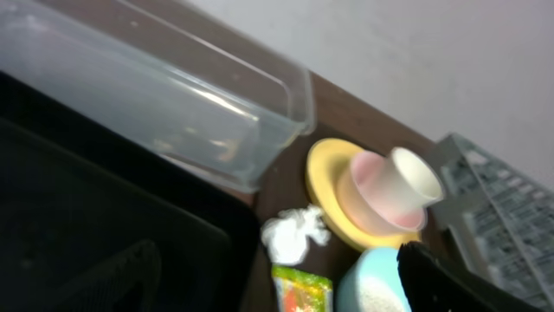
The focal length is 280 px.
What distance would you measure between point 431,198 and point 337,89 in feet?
1.143

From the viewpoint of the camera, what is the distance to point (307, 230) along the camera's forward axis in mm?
304

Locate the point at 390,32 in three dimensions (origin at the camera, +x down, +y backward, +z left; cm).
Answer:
(-23.8, -53.5, -21.3)

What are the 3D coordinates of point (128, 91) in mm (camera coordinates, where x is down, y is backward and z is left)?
(-54, -231, 125)

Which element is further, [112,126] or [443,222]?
[443,222]

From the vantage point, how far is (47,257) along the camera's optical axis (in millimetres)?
187

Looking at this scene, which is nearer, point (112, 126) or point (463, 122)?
point (112, 126)

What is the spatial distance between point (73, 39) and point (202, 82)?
93mm

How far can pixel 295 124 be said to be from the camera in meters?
0.249

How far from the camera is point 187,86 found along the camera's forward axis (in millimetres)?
225

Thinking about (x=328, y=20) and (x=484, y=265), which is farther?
(x=328, y=20)

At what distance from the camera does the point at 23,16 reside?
0.191 metres

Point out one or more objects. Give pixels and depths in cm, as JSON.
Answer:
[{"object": "tub", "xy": [173, 103], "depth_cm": 23.9}]

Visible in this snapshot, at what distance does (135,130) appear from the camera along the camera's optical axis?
26.4 cm

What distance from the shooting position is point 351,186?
342mm

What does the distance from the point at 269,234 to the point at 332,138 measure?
0.247 meters

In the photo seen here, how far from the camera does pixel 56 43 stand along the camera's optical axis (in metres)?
0.204

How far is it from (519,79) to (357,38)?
361mm
